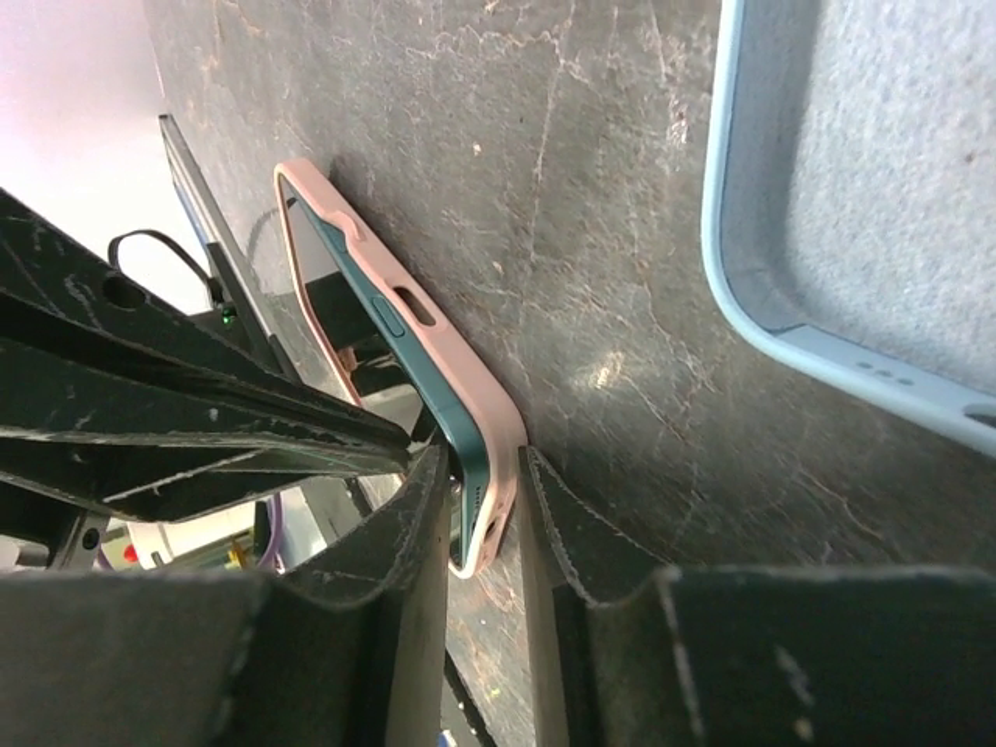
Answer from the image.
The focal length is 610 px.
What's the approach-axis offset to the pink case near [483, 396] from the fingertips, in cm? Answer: 1.3 centimetres
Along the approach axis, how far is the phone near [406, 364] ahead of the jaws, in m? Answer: 0.023 metres
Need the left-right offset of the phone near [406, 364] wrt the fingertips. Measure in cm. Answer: Left by 2.1 centimetres
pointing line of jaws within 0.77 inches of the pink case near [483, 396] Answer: Yep
